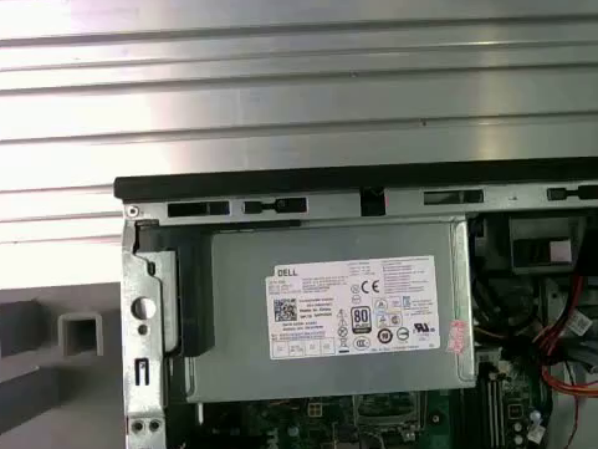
Q1. Checking: how far is the spot at <412, 408> from my camera right now in centimetres?
A1. The spot at <412, 408> sits 34.7cm from the camera.

Q2. I'd like the distance from the camera to the spot at <234, 368>. Answer in centimetres.
A2. From where the picture was taken, the spot at <234, 368> is about 22.0cm away.

Q3. The spot at <44, 171>: less than 30cm from camera? Return a boolean.
A3. false

Q4. How far would I have to move to get from the spot at <25, 54> to the spot at <507, 228> in a straight line in centimetres?
A4. A straight line from the spot at <25, 54> to the spot at <507, 228> would be 38.3cm long.

Q5. Depth-wise, the spot at <25, 54> or the spot at <338, 316>: which comes first?
A5. Of the spot at <25, 54> and the spot at <338, 316>, nearest the camera position is the spot at <338, 316>.

Q6. Could you estimate how far the spot at <261, 236> is from the camera in centimetres?
A6. The z-distance from the camera to the spot at <261, 236> is 22.4cm.

Q7. Give me the depth of the spot at <507, 228>. Answer in centimetres.
A7. The picture puts the spot at <507, 228> at a depth of 22.3cm.

